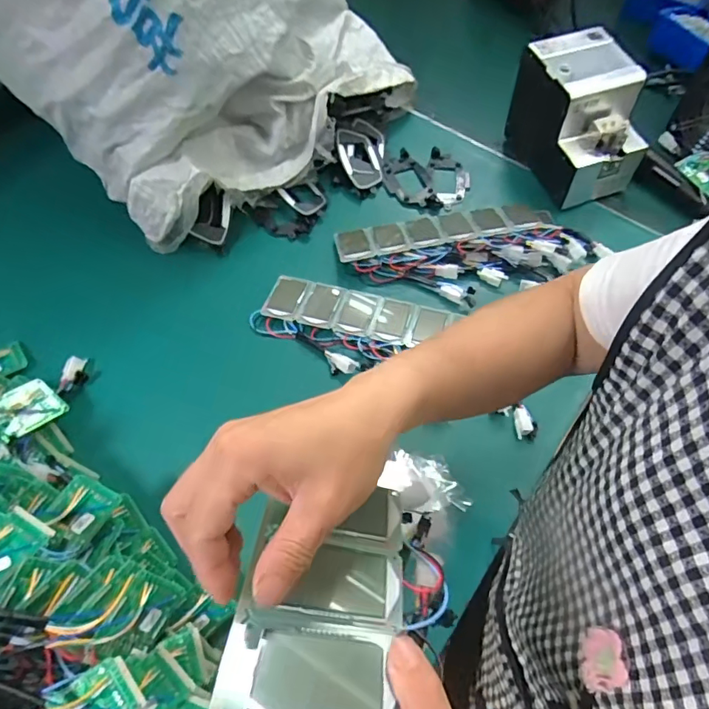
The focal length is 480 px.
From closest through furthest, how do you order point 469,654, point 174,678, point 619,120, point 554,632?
point 554,632 < point 174,678 < point 469,654 < point 619,120

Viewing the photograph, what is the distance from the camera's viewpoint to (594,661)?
25.0 centimetres

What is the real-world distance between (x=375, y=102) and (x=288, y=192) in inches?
9.22

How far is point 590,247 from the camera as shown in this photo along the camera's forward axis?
0.674 m

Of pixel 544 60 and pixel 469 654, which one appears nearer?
pixel 469 654

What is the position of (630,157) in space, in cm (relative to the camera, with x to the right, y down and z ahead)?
(41.0, -28.5, 69.7)

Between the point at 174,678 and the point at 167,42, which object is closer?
the point at 174,678

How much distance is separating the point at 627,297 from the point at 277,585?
0.827 ft

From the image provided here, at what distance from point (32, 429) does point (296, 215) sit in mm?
433

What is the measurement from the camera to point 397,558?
0.259 meters

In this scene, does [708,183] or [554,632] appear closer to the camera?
[554,632]

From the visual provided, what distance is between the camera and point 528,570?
0.407 meters

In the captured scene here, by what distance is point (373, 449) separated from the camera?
219 millimetres

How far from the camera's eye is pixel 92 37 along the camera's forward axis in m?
0.602

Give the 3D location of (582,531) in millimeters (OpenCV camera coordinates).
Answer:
(158, 122, 300)

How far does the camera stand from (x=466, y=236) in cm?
68.8

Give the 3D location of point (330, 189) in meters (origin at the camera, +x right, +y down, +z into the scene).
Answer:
(-0.027, -0.245, 0.782)

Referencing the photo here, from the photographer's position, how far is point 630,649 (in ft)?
0.767

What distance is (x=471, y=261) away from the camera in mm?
691

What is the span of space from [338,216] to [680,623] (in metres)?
0.671

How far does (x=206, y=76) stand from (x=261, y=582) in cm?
60.1

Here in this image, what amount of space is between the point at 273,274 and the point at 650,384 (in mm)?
593

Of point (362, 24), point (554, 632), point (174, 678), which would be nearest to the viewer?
point (554, 632)
